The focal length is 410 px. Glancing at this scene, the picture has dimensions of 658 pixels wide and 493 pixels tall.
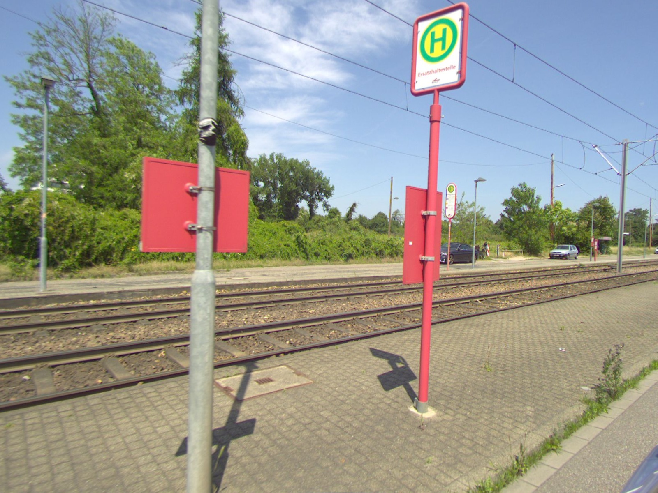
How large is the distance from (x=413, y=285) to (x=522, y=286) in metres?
3.86

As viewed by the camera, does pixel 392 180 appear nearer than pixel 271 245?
No

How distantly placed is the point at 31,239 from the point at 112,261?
2.65 metres

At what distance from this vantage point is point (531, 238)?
4092cm

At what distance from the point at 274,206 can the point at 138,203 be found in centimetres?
5114

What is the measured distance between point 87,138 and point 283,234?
12.0m

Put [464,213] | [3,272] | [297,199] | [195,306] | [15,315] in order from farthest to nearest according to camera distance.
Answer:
1. [297,199]
2. [464,213]
3. [3,272]
4. [195,306]
5. [15,315]

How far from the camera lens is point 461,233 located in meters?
31.5

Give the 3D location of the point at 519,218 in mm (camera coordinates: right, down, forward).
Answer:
(19638, -2728, 41276)

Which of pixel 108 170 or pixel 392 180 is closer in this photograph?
pixel 108 170

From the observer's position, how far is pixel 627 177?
22558mm

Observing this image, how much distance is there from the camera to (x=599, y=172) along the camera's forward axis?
78.4 feet

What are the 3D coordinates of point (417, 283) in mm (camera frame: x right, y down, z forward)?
(3171, 1276, 14503)

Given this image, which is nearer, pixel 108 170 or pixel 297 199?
pixel 108 170

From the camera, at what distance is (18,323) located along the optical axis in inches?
289

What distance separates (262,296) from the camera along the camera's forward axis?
1069 cm

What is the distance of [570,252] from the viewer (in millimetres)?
38657

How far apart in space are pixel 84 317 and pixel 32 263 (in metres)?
8.65

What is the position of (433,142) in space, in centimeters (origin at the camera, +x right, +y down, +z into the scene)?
(84, -80, 324)

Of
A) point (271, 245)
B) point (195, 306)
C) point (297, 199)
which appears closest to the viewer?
point (195, 306)

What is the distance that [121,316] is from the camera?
7.33 metres

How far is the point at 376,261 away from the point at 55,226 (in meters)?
16.1

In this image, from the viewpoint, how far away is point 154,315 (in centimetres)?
767
